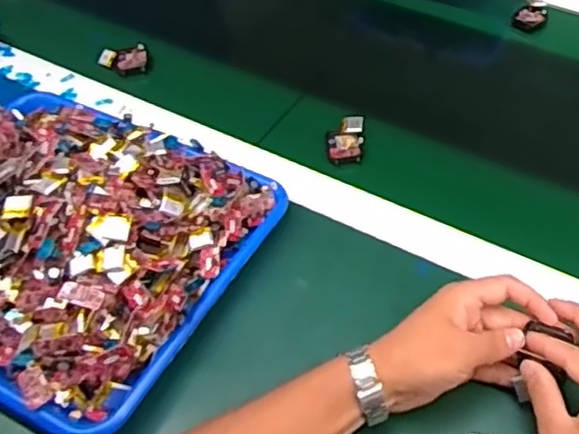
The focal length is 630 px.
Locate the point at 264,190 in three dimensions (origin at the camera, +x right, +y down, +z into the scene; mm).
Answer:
(-19, -25, 580)

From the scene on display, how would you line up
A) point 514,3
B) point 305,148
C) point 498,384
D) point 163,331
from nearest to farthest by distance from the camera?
point 498,384, point 163,331, point 305,148, point 514,3

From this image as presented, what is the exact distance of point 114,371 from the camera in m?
0.51

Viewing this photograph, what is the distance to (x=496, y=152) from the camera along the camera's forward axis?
1023 millimetres

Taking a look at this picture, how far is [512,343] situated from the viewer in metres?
0.45

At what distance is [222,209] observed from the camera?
1.889 ft

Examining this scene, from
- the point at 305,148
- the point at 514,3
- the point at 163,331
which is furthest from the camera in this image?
the point at 514,3

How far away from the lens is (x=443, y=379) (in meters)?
0.43

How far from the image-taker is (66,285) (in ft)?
1.71

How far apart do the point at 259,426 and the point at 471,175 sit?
30.8 centimetres

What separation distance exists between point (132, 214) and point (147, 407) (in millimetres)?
145

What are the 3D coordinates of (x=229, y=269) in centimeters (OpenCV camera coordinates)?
(-4.4, 4.0, 54.9)

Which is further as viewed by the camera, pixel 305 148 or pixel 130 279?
pixel 305 148

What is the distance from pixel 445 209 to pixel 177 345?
0.27 metres

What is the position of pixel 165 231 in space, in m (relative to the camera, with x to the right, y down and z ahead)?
(-0.095, 0.009, 0.553)

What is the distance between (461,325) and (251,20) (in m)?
1.70

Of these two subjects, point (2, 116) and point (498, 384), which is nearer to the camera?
point (498, 384)

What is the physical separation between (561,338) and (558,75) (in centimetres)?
64.3

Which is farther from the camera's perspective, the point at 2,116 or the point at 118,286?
the point at 2,116

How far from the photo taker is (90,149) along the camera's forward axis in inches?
23.64

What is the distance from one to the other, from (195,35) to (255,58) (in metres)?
0.20

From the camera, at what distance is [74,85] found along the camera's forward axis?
0.76 meters

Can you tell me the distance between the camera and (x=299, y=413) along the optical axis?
437 millimetres
